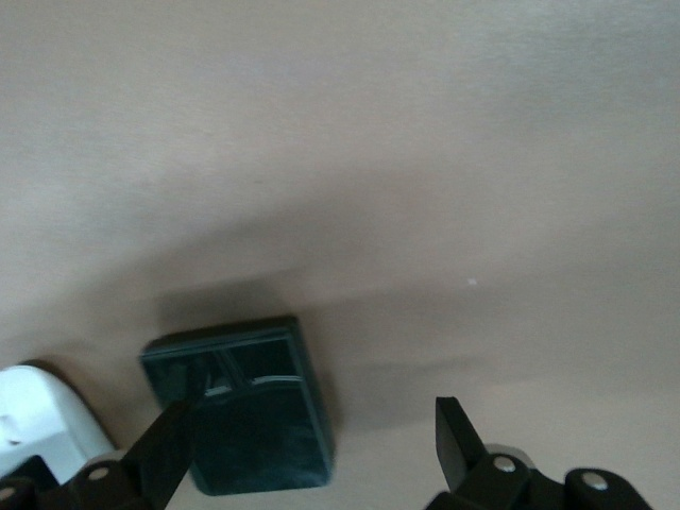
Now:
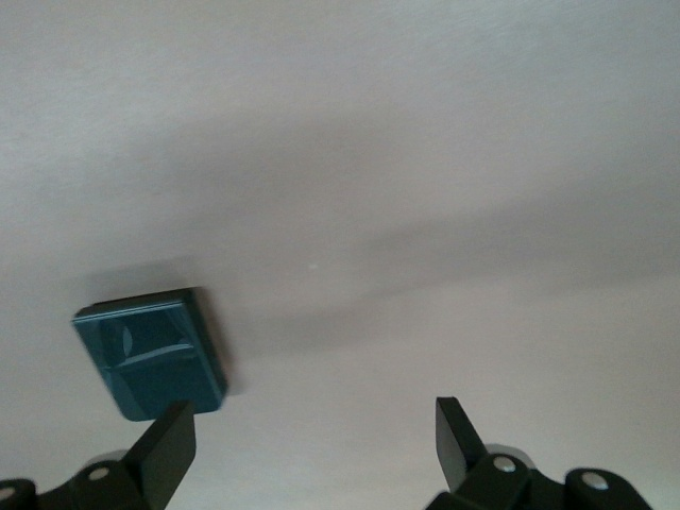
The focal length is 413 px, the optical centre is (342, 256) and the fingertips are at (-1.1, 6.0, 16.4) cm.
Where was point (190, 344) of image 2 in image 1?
[294, 377]
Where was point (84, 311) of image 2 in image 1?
[154, 345]
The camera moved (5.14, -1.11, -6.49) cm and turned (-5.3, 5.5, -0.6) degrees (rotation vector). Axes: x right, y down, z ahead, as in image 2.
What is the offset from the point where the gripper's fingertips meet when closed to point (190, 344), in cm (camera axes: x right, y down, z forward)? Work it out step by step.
Match in image 1: (294, 377)
Lens distortion: small
Corrected for the turn = (294, 377) rotated by (5.3, -5.5, 0.6) degrees = (254, 337)
Disparity in x = 254 − 190 = 64 px
Pixels from centre = 254 − 342 = -88 px
Depth = (focal length × move right − pixels from centre × move ahead) ÷ disparity = (413 × 5.14 − (-88) × (-6.49)) ÷ 64 = (2122.82 − 571.12) ÷ 64 = 1551.7 ÷ 64 = 24.2 cm
Right of the camera = (x − centre x) × depth ÷ focal length = (190 − 342) × 24.2 ÷ 413 = -8.9 cm
Down from the camera = (y − centre y) × depth ÷ focal length = (344 − 256) × 24.2 ÷ 413 = 5.2 cm
From the fingertips = (right, down, depth) − fingertips = (-8.9, 5.2, 24.2) − (-1.1, 6.0, 16.4) = (-7.8, -0.8, 7.8) cm
If I closed now, would that point be between the fingertips? no
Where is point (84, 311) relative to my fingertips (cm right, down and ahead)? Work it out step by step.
Match in image 1: (154, 345)
Lens distortion: small, but the shift is too small to rely on once the turn is undone
Estimated depth ≈ 24.3 cm
Right of the camera ≈ -15.4 cm
Down from the camera ≈ 3.3 cm
From the fingertips = (right, down, depth) − fingertips = (-15.4, 3.3, 24.3) − (-1.1, 6.0, 16.4) = (-14.3, -2.7, 7.9) cm
If I closed now, would that point be between the fingertips? no
